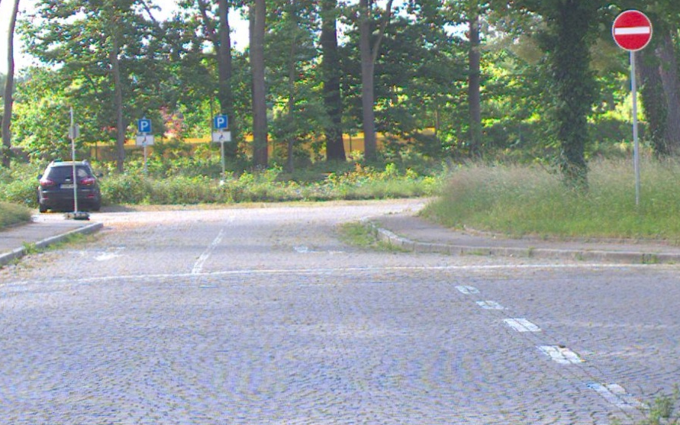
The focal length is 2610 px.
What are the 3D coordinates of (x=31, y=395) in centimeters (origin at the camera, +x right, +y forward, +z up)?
(-192, 1628, -113)

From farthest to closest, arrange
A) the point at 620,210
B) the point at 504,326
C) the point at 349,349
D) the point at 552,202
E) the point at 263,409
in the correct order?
the point at 552,202 > the point at 620,210 > the point at 504,326 > the point at 349,349 > the point at 263,409

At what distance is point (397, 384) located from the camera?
16.5m

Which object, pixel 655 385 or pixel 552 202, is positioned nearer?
pixel 655 385

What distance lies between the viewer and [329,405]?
15227 millimetres

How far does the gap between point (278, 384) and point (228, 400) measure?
1054mm

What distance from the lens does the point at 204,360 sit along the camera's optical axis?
18.5m

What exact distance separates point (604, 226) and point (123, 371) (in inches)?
854

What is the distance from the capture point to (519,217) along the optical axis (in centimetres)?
4303

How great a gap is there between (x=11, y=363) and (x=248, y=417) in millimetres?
4638

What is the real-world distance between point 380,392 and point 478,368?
1.72 meters

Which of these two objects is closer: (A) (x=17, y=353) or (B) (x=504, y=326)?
(A) (x=17, y=353)

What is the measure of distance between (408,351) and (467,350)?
0.46 metres

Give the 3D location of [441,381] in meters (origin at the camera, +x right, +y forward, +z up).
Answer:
(0.64, 16.66, -1.07)

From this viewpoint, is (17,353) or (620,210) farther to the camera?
(620,210)

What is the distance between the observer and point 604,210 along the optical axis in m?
40.3

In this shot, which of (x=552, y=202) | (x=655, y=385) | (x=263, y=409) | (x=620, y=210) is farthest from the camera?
(x=552, y=202)

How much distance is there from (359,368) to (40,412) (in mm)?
2960

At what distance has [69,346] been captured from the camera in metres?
20.3

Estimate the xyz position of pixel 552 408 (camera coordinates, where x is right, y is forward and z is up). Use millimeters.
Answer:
(1208, 14914, -1110)

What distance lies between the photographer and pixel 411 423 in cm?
1421

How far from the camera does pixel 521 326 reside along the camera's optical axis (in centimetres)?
2101

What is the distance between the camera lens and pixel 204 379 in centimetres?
1700
